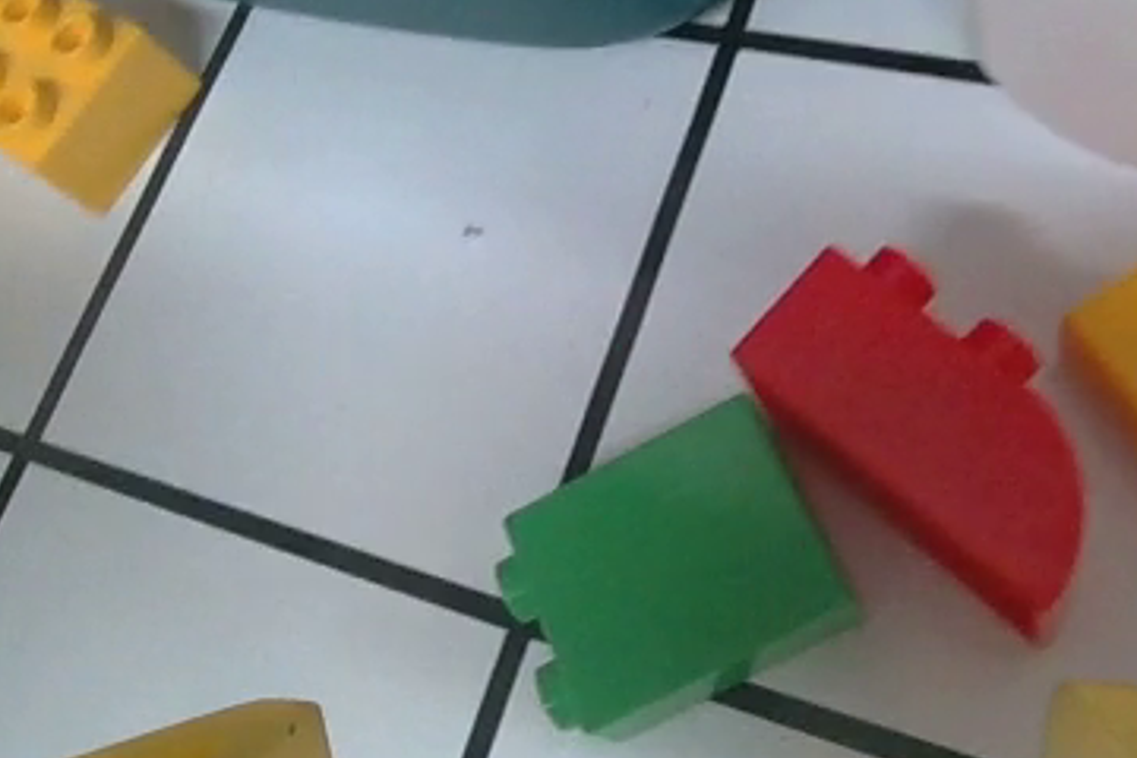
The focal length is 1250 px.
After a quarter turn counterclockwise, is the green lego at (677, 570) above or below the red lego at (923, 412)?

below

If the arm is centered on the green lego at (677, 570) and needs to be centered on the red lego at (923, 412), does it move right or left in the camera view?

right

